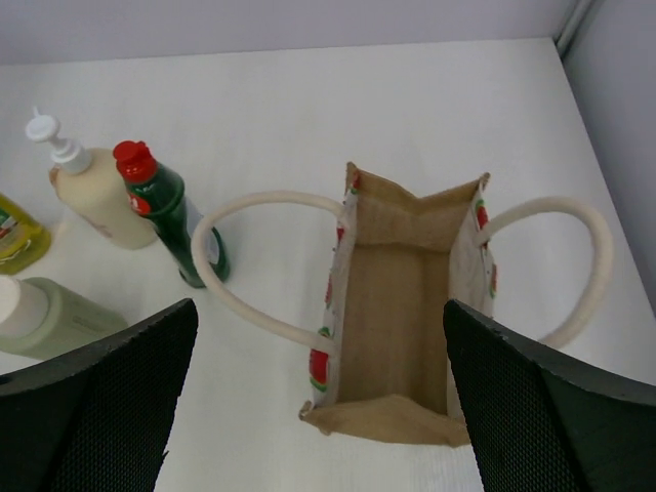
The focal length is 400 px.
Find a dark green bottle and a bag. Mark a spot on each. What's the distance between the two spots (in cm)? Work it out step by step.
Dark green bottle: pixel (156, 189), depth: about 34.1 cm
Bag: pixel (411, 253), depth: about 47.2 cm
Gap in the image plane: about 25.1 cm
Depth gap = 47.2 - 34.1 = 13.1 cm
Distance = sqrt(gap in the image plane^2 + depth gap^2) = sqrt(25.1^2 + 13.1^2) = 28.3 cm
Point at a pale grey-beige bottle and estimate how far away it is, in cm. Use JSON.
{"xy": [48, 320], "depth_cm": 34.8}
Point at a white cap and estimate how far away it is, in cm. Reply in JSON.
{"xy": [69, 154], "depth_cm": 38.5}
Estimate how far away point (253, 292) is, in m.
0.48
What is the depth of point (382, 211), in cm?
38.5
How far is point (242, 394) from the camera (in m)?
0.43
